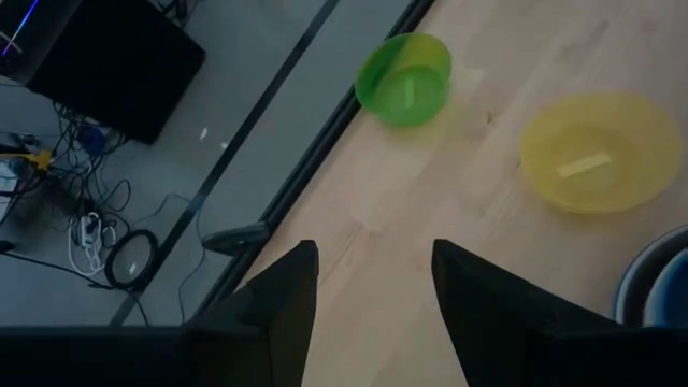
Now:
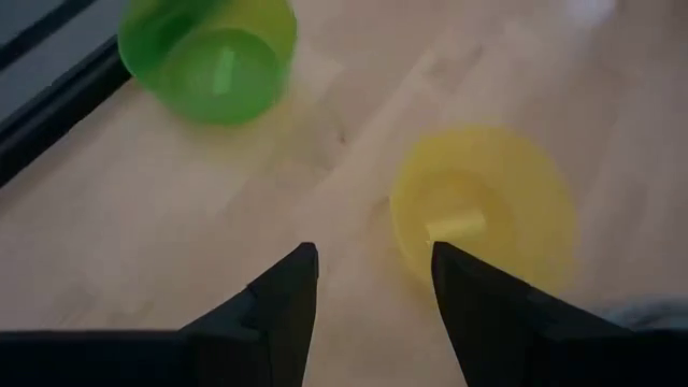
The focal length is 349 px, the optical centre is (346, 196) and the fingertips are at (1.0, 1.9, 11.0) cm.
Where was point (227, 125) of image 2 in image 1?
[414, 126]
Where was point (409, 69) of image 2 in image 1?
[539, 58]
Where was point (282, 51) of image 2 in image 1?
[443, 72]
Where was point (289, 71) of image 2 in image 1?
[449, 84]
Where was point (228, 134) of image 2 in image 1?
[415, 131]
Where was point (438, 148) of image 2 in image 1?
[562, 112]
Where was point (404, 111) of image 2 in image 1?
[537, 90]
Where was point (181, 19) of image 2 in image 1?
[382, 69]
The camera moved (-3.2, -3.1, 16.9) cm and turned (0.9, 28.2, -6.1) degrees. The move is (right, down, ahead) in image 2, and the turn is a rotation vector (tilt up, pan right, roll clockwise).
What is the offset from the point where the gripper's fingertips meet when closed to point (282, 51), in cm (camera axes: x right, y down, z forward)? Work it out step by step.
In image 1: (443, 72)
Lens distortion: small
With the camera's turn undone = (443, 72) rotated by (-0.9, -28.2, 6.1) degrees = (280, 82)
Shift in y = 82 − 51 = 31 px
Pixels from centre = 82 − 196 = -114 px
Depth = (focal length × move down − pixels from centre × move ahead) ÷ shift = (349 × (-3.1) − (-114) × 16.9) ÷ 31 = (-1081.9 − (-1926.6)) ÷ 31 = 844.7 ÷ 31 = 27.2 cm
Right of the camera = (x − centre x) × depth ÷ focal length = (282 − 346) × 27.2 ÷ 349 = -5.0 cm
Down from the camera = (y − centre y) × depth ÷ focal length = (51 − 196) × 27.2 ÷ 349 = -11.3 cm
From the fingertips = (right, down, depth) − fingertips = (-5.0, -11.3, 27.2) − (1.0, 1.9, 11.0) = (-6.0, -13.2, 16.2) cm
Would the fingertips close on that exact spot? no
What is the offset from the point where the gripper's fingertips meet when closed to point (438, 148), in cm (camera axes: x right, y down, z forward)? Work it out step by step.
In image 1: (562, 112)
Lens distortion: small
With the camera's turn undone = (562, 112) rotated by (-0.9, -28.2, 6.1) degrees = (374, 142)
Shift in x = 374 − 438 = -64 px
Pixels from centre = 374 − 346 = 28 px
Depth = (focal length × move right − pixels from centre × move ahead) ÷ shift = (349 × (-3.2) − 28 × 16.9) ÷ (-64) = (-1116.8 − 473.2) ÷ (-64) = -1590 ÷ (-64) = 24.8 cm
Right of the camera = (x − centre x) × depth ÷ focal length = (438 − 346) × 24.8 ÷ 349 = 6.5 cm
Down from the camera = (y − centre y) × depth ÷ focal length = (148 − 196) × 24.8 ÷ 349 = -3.4 cm
From the fingertips = (right, down, depth) − fingertips = (6.5, -3.4, 24.8) − (1.0, 1.9, 11.0) = (5.5, -5.3, 13.8) cm
Would the fingertips close on that exact spot? no
